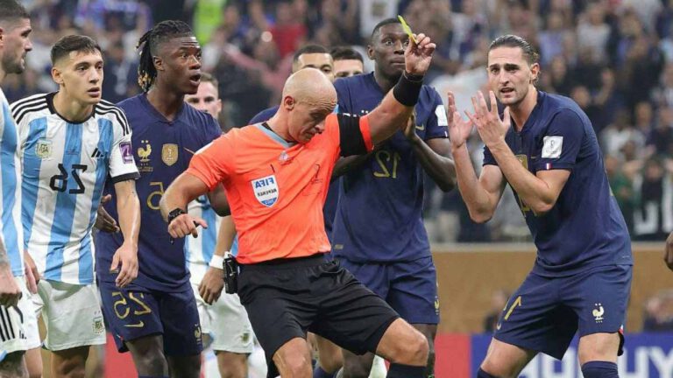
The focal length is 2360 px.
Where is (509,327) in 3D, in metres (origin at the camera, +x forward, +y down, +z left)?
(14.71, 0.87, -1.08)

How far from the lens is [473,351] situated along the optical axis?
2337 cm

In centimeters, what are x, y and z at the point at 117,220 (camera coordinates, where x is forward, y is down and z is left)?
(1569, 21, 145)

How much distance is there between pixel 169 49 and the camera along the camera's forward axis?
1573 centimetres

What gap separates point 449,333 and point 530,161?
10.1 m

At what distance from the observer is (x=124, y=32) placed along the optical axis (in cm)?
3186

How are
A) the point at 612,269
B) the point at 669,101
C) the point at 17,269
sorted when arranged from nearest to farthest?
1. the point at 17,269
2. the point at 612,269
3. the point at 669,101

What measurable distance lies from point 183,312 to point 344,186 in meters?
1.51

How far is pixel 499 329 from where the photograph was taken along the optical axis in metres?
14.9

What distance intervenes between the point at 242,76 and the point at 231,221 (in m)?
13.6

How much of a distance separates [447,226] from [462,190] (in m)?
11.9

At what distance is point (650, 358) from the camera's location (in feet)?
74.7

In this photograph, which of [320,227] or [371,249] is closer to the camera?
[320,227]

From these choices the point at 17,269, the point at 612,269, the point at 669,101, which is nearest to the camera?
the point at 17,269

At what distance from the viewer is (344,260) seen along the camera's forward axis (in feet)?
53.3

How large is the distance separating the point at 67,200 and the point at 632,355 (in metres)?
9.26

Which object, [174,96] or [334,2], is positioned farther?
[334,2]

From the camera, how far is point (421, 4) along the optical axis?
30.8 m

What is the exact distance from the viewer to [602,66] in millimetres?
30047

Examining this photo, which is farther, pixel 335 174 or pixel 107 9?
pixel 107 9

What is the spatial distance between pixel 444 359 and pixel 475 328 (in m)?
2.79

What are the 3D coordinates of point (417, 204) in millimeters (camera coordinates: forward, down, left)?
(16125, 105, -554)

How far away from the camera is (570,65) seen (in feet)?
98.8
